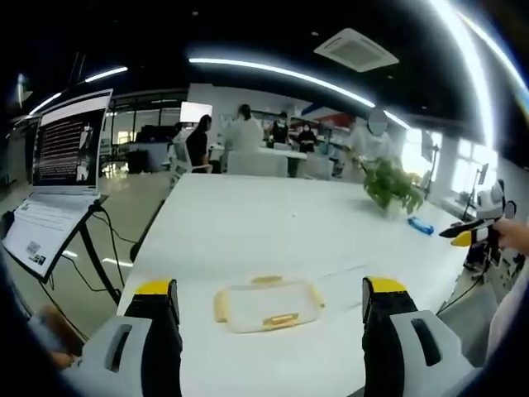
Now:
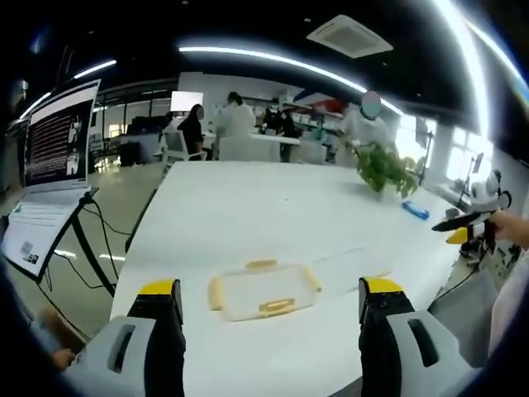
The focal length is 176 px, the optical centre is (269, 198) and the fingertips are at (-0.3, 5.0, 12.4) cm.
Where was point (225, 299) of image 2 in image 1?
[230, 312]
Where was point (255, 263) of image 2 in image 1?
[261, 278]
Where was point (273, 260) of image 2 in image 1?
[278, 276]
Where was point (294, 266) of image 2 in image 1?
[299, 282]
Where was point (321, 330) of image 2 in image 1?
[324, 344]
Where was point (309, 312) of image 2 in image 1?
[313, 326]
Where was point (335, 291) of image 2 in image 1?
[338, 307]
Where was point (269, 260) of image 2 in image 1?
[274, 276]
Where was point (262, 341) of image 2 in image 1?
[265, 353]
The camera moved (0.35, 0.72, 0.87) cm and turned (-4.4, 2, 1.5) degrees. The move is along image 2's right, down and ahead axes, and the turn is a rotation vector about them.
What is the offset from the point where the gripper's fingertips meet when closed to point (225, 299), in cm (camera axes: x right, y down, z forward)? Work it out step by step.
Same point in image 1: (230, 312)
Lens distortion: too large to triangulate
Estimated depth ≈ 25.7 cm
Right of the camera ≈ -7.6 cm
Down from the camera ≈ 17.3 cm
From the fingertips = (right, down, depth) − fingertips = (-7.6, 17.3, 25.7) − (-0.3, 5.0, 12.4) = (-7.3, 12.3, 13.3) cm
Would the fingertips close on that exact spot? no
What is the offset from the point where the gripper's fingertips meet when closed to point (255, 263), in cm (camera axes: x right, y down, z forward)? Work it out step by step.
Same point in image 1: (261, 278)
Lens distortion: small
Corrected for the turn = (261, 278) rotated by (4.4, -2, -1.5) degrees = (257, 263)
Disparity in x = 257 − 255 = 2 px, too small to triangulate
Estimated depth ≈ 33.2 cm
Right of the camera ≈ -2.8 cm
Down from the camera ≈ 12.9 cm
From the fingertips = (right, down, depth) − fingertips = (-2.8, 12.9, 33.2) − (-0.3, 5.0, 12.4) = (-2.5, 7.9, 20.8) cm
Would the fingertips close on that exact spot? no
